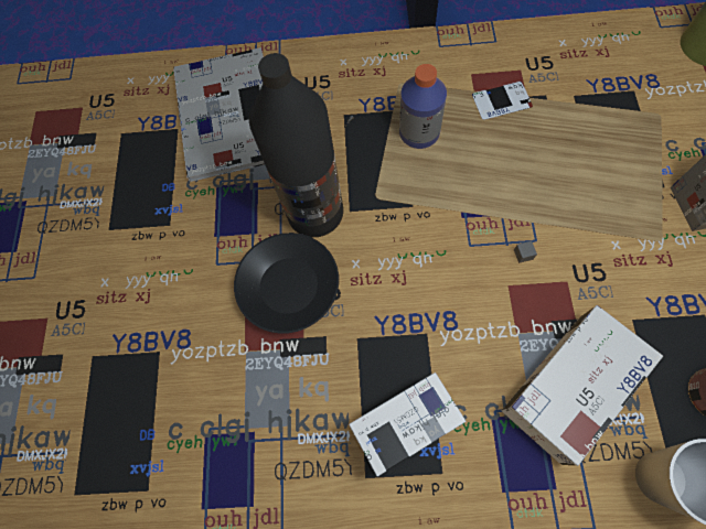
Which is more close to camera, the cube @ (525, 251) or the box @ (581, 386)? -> box
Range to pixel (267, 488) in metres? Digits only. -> 0.637
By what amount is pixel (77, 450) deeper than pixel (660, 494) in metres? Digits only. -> 0.114
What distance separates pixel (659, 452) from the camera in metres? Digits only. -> 0.580
